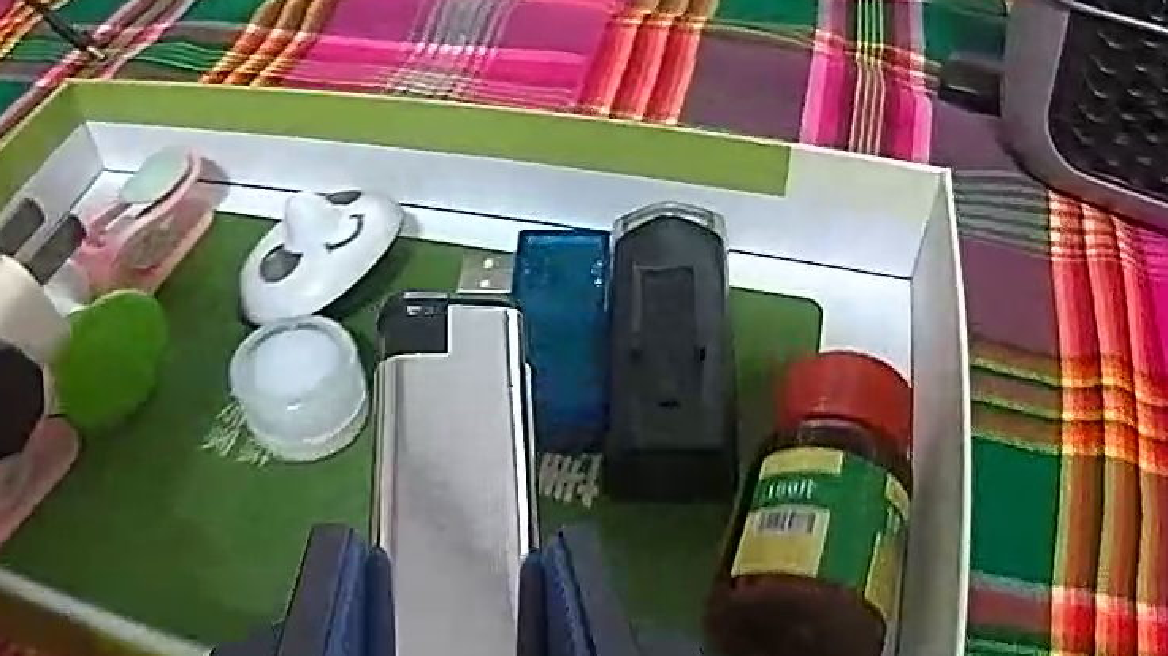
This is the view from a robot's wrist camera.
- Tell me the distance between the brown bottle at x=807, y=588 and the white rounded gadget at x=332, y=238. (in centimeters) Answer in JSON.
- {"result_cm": 12.8}
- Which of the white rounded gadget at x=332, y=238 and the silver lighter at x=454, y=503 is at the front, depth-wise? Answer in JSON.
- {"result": "silver lighter"}
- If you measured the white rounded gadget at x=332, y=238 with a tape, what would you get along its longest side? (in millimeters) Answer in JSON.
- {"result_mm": 39}
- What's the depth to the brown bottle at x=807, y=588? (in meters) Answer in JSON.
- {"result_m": 0.140}
